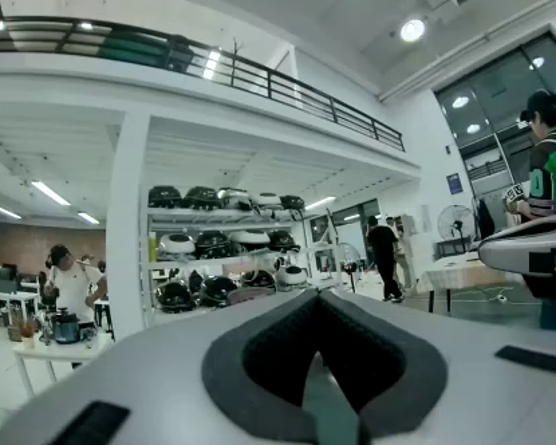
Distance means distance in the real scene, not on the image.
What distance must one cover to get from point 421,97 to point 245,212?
540.5 centimetres

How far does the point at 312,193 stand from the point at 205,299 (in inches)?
148.19

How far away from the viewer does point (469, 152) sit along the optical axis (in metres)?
3.270

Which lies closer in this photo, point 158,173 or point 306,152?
point 306,152

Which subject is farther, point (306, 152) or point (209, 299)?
point (306, 152)

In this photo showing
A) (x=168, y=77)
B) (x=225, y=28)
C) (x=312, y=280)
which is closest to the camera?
(x=168, y=77)

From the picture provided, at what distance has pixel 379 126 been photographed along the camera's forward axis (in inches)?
157.81

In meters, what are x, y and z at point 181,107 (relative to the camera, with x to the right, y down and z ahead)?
(-0.926, -1.012, 1.640)

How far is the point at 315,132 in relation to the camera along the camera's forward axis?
2.467 meters

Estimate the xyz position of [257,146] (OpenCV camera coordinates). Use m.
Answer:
(-0.247, -0.856, 2.222)

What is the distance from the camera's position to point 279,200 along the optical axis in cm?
211.6

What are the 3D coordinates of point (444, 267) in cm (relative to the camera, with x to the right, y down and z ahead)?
(162.3, 51.4, 162.0)

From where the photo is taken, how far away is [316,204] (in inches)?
203.96

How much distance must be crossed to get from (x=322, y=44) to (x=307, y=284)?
4538mm

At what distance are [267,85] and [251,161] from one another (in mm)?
1165

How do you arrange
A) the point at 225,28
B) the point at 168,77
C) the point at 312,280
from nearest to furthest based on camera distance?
the point at 168,77 < the point at 312,280 < the point at 225,28

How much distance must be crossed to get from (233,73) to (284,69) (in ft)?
5.980

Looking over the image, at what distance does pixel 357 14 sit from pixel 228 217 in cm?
490.9

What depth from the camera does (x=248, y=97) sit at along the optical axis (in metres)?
1.905

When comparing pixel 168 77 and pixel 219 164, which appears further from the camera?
pixel 219 164

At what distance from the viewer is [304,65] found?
320.0 centimetres

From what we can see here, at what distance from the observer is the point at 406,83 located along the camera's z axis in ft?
12.254

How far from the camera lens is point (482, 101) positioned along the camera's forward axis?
2714 mm
